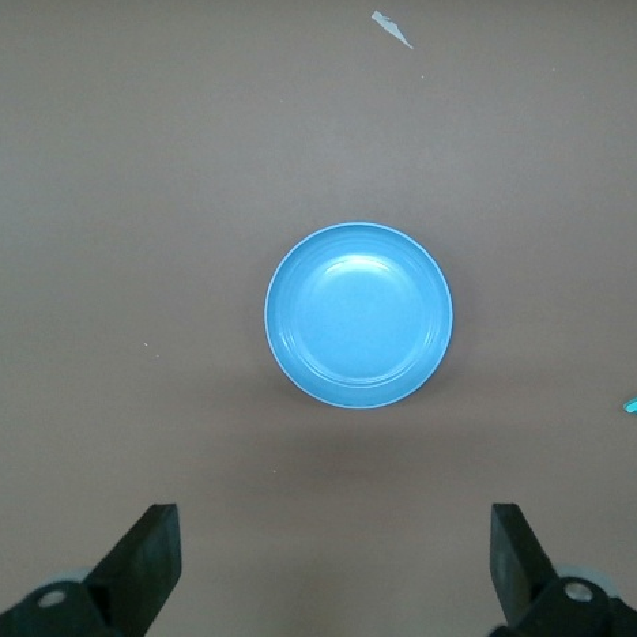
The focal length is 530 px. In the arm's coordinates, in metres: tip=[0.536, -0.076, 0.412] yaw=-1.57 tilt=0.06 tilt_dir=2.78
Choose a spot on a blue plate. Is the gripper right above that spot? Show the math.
Blue plate: at (358, 317)
Going straight down, the gripper lands at: (369, 318)
Offset right in the picture ≈ -0.012 m
Offset up in the picture ≈ 0.001 m
Picture right, in the arm's axes = (cos(yaw), sin(yaw)) = (cos(-1.57), sin(-1.57)) = (0.001, -1.000)
Picture up, in the arm's axes = (-sin(yaw), cos(yaw)) = (1.000, 0.001)
Move = offset right × picture right + offset up × picture up = -0.012 × (0.001, -1.000) + 0.001 × (1.000, 0.001) = (0.001, 0.012) m
Goal = tip + move = (0.536, -0.076) + (0.001, 0.012) = (0.537, -0.064) m
Distance to move = √(0.001² + 0.012²) = 0.012 m
Lined up (within 0.02 m)? 0.012 < 0.02, so yes
